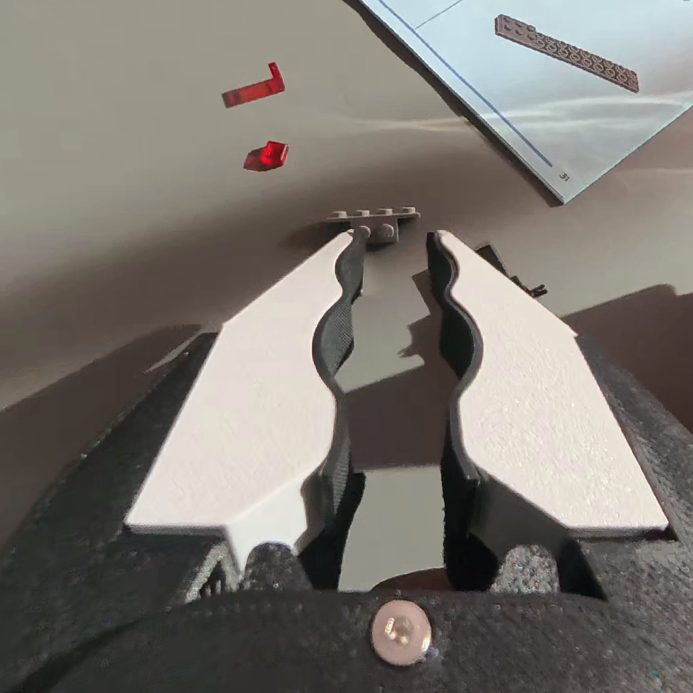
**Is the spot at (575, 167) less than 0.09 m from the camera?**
Nope.

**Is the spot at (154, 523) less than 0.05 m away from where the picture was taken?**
Nope.

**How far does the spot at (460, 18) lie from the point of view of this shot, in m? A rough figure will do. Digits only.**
0.19

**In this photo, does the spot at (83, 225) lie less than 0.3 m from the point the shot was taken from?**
Yep.

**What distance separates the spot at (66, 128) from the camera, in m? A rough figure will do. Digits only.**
0.20

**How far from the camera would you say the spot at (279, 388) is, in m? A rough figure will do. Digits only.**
0.09

